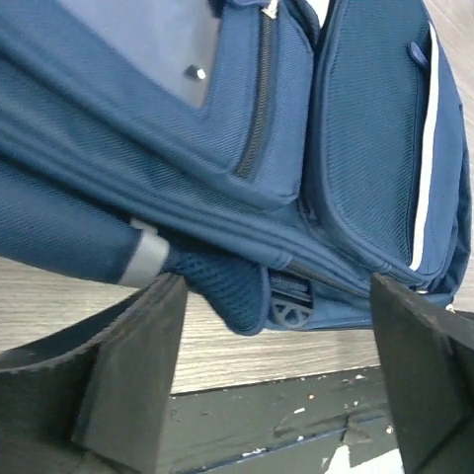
the zipper at <265, 15> observed depth (cm) ... 20.2
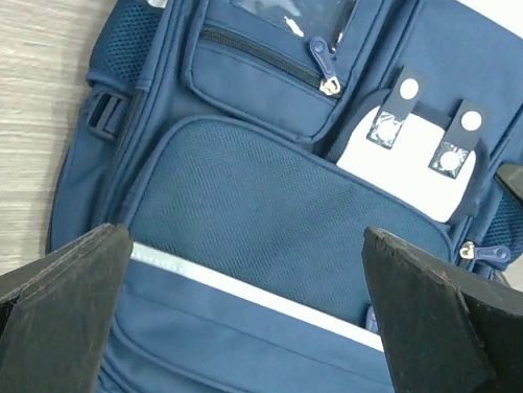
the bag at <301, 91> observed depth (cm) ... 30.4
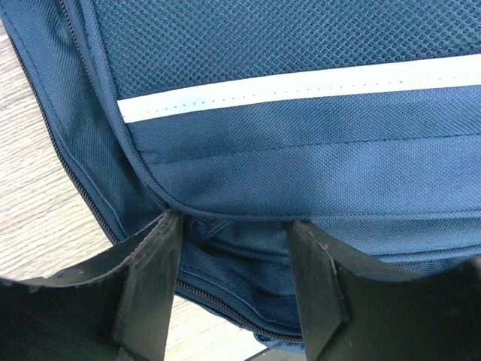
the bag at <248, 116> observed depth (cm) ... 11.0
